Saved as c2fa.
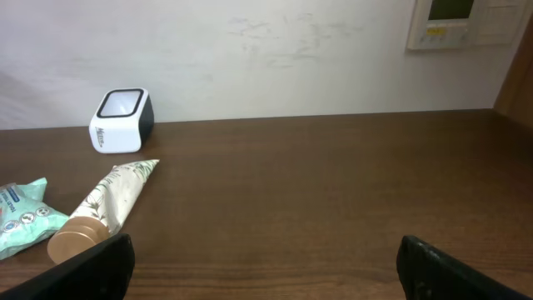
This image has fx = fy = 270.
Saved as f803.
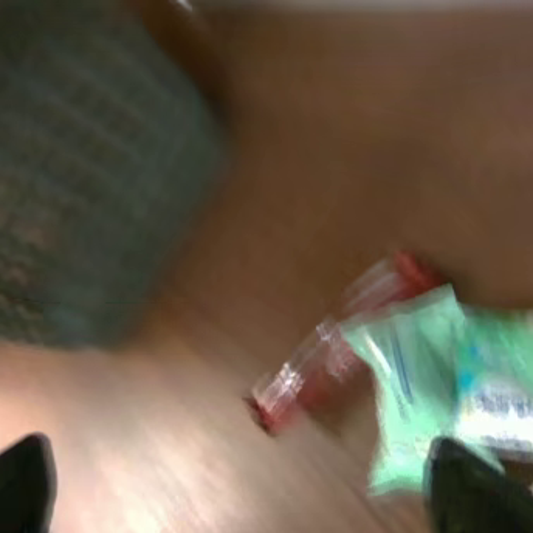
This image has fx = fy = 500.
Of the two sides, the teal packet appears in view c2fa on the left.
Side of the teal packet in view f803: right.
